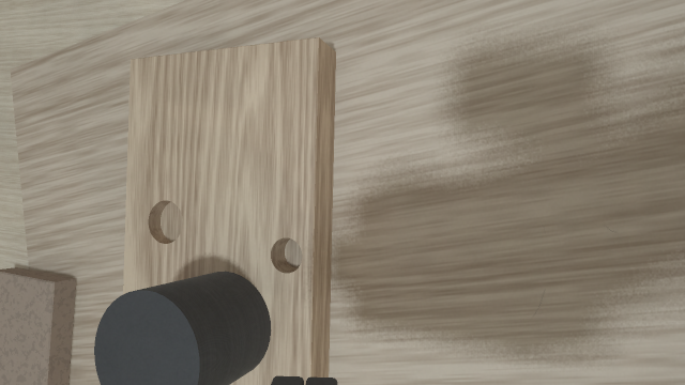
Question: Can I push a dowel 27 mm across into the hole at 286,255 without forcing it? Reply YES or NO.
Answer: NO.

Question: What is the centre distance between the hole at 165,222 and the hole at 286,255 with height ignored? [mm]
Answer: 72 mm.

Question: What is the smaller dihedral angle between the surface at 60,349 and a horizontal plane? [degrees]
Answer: 90°.

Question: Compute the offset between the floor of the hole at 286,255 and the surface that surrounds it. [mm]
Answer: 14 mm.

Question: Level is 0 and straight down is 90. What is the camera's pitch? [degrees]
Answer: 69°.

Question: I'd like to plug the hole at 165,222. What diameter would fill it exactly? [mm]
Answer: 22 mm.

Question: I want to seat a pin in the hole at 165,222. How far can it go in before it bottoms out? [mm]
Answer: 9 mm.

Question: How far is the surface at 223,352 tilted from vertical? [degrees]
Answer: 0°.

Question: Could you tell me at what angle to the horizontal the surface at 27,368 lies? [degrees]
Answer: 0°.

